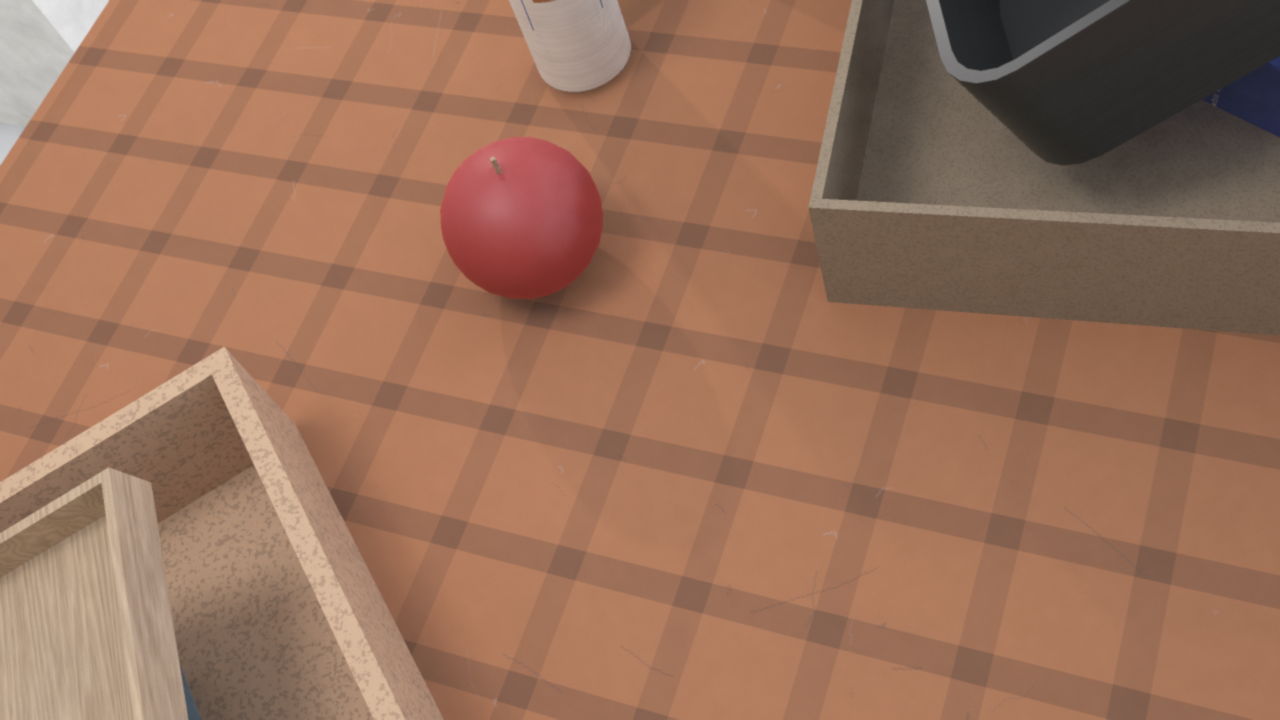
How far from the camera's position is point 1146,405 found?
601mm

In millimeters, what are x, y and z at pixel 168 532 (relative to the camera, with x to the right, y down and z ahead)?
(-227, 83, 676)

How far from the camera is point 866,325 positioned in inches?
25.66

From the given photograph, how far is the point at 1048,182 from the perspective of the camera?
0.666 meters

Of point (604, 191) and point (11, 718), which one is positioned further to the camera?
point (604, 191)

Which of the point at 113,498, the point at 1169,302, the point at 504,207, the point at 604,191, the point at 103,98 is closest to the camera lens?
the point at 113,498

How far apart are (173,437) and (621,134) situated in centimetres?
27.5

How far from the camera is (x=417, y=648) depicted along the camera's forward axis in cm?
61.9

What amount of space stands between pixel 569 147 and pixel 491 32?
0.105 m

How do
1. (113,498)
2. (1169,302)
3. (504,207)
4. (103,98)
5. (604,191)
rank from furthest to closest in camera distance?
(103,98) > (604,191) > (504,207) > (1169,302) > (113,498)

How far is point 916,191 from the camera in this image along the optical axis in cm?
68.0

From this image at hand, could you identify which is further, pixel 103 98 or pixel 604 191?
pixel 103 98

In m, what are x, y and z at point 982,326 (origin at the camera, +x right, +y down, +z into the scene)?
(0.155, -0.015, 0.638)

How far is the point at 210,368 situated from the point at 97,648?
0.136m

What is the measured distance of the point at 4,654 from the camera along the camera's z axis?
0.572 m

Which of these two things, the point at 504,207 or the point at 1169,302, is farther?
the point at 504,207

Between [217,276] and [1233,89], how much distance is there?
1.702ft

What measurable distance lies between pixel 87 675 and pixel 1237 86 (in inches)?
21.93

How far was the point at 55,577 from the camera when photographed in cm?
57.4

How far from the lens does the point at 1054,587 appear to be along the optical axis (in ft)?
1.870

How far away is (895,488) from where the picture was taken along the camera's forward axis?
1.993 feet

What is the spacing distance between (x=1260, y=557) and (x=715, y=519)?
222 millimetres

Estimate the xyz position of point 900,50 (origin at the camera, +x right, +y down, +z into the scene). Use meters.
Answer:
(0.135, -0.160, 0.727)
